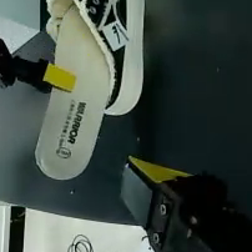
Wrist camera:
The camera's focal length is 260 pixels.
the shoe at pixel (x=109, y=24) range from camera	311 millimeters.
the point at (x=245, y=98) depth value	261 millimeters.
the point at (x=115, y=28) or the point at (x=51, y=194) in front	The point at (x=115, y=28).
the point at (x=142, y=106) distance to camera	345 millimeters.
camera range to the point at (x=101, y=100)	317 millimeters.
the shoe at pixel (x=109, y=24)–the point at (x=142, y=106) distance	113 millimeters.
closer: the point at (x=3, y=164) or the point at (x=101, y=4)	The point at (x=101, y=4).
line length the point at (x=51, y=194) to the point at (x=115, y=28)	291 millimeters.
